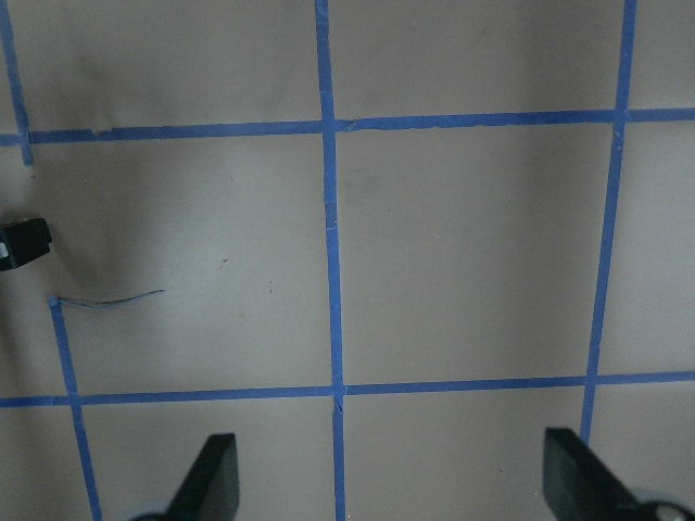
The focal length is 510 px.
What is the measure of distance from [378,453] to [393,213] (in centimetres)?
23.8

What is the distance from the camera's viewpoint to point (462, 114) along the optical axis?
16.16 inches

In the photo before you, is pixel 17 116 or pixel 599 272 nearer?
pixel 17 116

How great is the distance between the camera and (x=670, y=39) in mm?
398

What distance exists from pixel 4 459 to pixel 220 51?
17.26 inches

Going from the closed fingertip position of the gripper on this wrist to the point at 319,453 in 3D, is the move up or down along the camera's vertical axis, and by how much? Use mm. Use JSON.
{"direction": "down", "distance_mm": 130}

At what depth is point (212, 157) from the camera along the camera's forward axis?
416mm

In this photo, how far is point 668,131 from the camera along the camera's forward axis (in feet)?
1.369

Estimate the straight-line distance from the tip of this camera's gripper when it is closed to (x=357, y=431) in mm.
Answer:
344

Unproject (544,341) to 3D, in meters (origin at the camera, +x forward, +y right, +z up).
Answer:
(0.466, 0.180, -0.075)

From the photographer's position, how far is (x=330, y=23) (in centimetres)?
39.0

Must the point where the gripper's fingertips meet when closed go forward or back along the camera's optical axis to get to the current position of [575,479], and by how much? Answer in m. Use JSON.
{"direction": "back", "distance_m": 0.036}

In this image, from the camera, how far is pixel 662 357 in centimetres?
47.3

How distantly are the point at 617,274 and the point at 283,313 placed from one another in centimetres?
29.9

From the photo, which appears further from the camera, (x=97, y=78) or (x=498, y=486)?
(x=498, y=486)

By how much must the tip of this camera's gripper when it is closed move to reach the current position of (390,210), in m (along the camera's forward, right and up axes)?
(0.270, 0.023, 0.101)

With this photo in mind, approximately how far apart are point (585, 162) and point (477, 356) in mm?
194

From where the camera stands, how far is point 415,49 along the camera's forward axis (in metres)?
0.396

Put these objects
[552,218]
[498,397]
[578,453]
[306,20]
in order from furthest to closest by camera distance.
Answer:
[498,397]
[552,218]
[306,20]
[578,453]

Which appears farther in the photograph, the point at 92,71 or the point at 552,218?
the point at 552,218

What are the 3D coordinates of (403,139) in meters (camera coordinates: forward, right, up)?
(0.415, 0.044, 0.099)

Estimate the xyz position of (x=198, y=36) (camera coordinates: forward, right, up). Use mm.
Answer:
(390, -117, 174)

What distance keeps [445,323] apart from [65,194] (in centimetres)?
34.5

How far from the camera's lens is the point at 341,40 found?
0.394 meters

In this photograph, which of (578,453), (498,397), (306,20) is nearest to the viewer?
(578,453)

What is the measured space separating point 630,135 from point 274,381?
37.6 cm

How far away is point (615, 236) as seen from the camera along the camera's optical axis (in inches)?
17.34
